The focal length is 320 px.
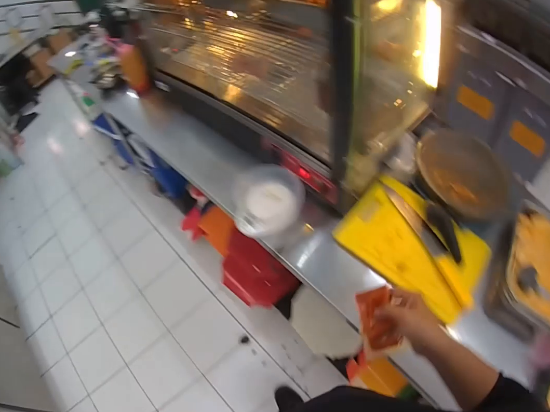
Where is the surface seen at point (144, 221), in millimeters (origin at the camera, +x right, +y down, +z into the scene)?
(-800, 89, 1844)

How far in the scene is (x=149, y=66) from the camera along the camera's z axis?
3.726 ft

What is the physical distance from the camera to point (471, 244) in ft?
2.19

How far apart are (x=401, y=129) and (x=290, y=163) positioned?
0.31 metres

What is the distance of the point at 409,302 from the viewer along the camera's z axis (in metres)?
0.44

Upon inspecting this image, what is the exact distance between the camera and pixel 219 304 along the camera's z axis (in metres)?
1.52

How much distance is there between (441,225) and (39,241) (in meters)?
2.38

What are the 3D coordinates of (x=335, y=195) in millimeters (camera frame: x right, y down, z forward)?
(140, -25, 728)

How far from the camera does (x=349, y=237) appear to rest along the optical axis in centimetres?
73.9

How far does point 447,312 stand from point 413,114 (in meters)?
0.50

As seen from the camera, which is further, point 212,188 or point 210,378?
point 210,378

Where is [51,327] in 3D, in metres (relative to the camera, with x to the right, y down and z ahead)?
(-1.316, 0.719, 1.453)

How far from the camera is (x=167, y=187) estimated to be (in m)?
1.72

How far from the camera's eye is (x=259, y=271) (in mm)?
1195

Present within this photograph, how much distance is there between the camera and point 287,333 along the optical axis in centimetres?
145.1

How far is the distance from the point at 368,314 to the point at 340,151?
1.018 ft

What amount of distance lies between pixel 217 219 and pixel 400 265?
89.9 cm

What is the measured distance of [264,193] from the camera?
0.79 metres

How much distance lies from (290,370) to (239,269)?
0.53 m
